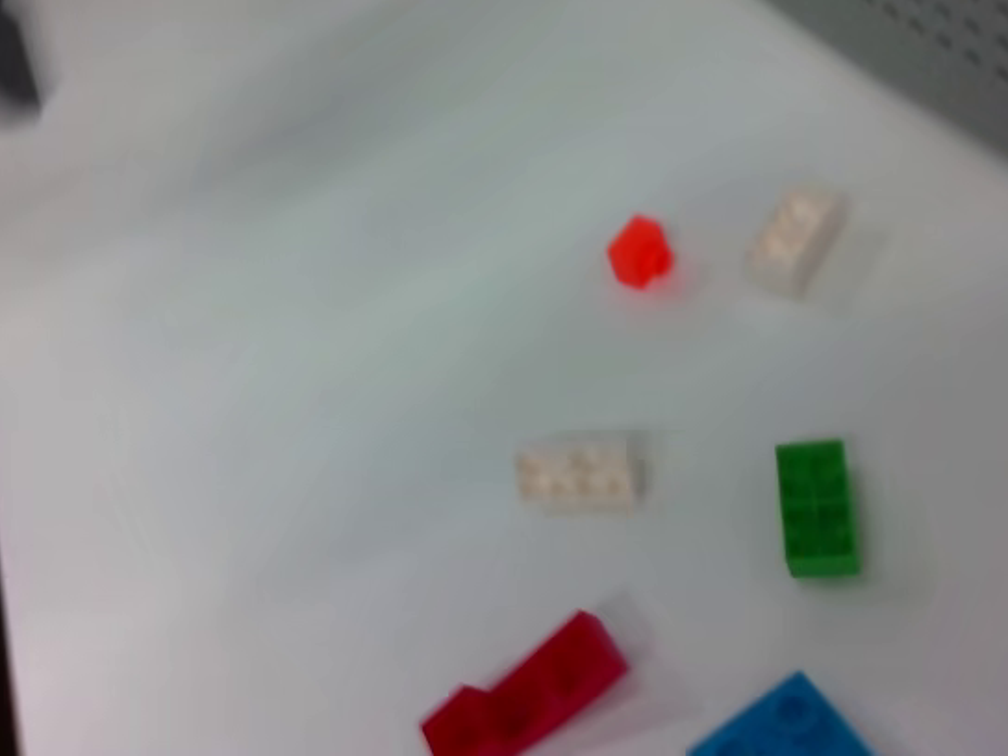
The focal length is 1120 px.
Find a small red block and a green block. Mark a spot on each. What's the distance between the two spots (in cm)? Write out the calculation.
Small red block: pixel (640, 252), depth: about 33.4 cm
Green block: pixel (818, 506), depth: about 26.9 cm
Gap across the image: about 7.2 cm
Depth gap = 33.4 - 26.9 = 6.5 cm
Total distance = sqrt(gap across the image^2 + depth gap^2) = sqrt(7.2^2 + 6.5^2) = 9.7 cm
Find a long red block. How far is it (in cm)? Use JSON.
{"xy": [527, 686], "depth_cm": 26.8}
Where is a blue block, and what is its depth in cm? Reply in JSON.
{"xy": [782, 721], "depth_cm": 24.4}
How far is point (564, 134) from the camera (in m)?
0.396
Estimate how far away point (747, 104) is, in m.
0.372
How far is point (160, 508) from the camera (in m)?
0.356
